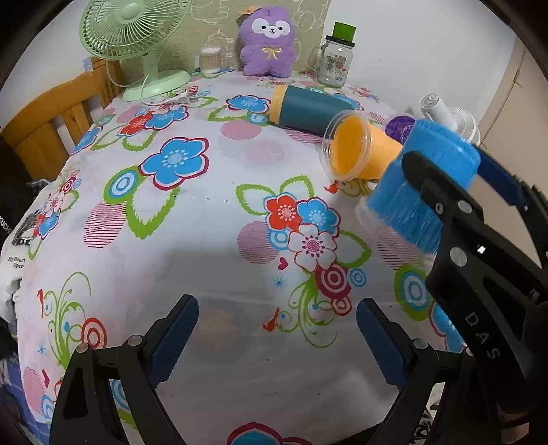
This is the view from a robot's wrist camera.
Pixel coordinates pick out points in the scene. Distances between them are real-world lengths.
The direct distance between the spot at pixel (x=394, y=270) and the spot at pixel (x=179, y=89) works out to 49.2 cm.
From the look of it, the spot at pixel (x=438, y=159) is 8.2 cm from the camera.
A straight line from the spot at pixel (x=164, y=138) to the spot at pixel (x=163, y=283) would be 19.8 cm long.
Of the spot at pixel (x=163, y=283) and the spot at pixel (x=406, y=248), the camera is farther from the spot at pixel (x=406, y=248).
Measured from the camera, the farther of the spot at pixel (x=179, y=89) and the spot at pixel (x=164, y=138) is the spot at pixel (x=179, y=89).
